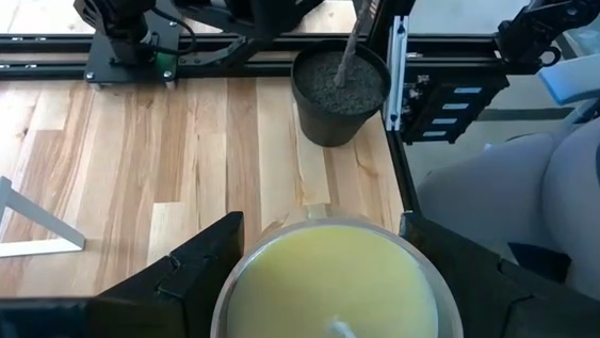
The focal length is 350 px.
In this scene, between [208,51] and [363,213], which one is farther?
[208,51]

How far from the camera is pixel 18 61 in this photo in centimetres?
49.8

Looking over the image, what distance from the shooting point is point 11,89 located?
0.48 m

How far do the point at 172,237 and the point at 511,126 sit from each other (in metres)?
1.86

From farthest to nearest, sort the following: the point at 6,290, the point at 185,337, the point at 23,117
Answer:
the point at 23,117 > the point at 6,290 > the point at 185,337

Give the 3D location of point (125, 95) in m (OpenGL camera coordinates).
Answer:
(-0.256, 0.108, -0.499)

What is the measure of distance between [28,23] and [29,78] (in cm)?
11.8

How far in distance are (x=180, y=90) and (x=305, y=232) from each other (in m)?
0.50

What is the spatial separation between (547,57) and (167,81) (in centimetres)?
60.6

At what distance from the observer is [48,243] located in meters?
0.38

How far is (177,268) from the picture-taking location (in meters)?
0.07

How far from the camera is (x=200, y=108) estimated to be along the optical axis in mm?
502

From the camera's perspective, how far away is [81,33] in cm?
53.3

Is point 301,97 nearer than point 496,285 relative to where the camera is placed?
No

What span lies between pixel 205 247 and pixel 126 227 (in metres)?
0.38

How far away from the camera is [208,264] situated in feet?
0.25

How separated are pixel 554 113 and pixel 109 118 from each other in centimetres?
212.0

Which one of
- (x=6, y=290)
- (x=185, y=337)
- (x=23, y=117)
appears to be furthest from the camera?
(x=23, y=117)

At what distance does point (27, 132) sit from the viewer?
0.45 meters

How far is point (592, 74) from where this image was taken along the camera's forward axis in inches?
24.13

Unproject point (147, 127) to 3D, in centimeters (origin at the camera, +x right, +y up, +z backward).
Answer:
(-21.3, 5.8, -47.7)

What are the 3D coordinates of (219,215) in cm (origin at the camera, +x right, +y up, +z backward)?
(-10.0, -5.8, -42.5)
